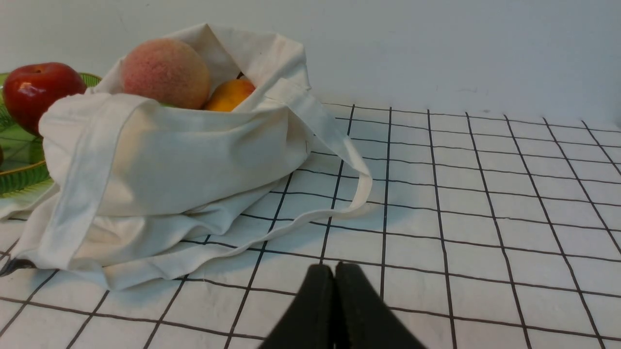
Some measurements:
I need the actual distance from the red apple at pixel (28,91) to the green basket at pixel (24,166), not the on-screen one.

0.075 m

